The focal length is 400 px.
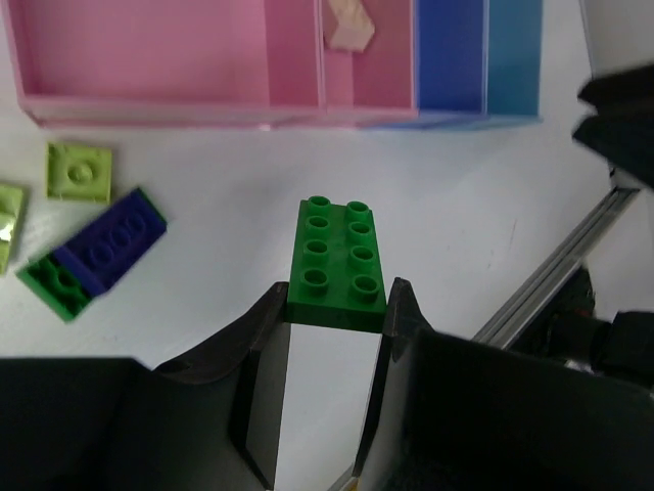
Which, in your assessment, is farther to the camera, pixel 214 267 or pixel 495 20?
pixel 495 20

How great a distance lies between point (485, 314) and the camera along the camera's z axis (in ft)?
1.527

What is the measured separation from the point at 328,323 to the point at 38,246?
0.202m

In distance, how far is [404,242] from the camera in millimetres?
383

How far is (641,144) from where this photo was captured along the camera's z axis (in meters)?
0.169

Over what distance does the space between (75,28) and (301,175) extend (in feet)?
0.551

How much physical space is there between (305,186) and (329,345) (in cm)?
13.9

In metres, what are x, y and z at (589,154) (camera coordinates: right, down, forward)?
(0.357, -0.128, 0.541)

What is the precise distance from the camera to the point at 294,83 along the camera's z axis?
0.854ft

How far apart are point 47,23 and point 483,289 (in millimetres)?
444

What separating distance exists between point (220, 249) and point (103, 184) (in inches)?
3.42

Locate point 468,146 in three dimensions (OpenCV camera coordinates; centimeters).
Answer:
(14.6, -10.6, 41.3)

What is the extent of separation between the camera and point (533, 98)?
0.352m

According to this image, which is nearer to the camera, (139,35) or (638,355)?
(139,35)

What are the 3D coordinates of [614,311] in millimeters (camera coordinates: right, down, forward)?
(455, 98, 628)

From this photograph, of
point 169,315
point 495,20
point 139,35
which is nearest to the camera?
point 139,35

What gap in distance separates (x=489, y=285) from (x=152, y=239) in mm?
371

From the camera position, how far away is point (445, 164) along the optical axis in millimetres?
399

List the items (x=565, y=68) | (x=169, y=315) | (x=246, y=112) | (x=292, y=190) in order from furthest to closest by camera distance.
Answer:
(x=565, y=68) → (x=292, y=190) → (x=169, y=315) → (x=246, y=112)

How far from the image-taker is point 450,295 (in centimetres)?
42.8

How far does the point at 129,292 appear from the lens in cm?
26.2

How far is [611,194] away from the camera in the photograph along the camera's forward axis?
601 mm

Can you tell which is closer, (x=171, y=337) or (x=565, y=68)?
(x=171, y=337)
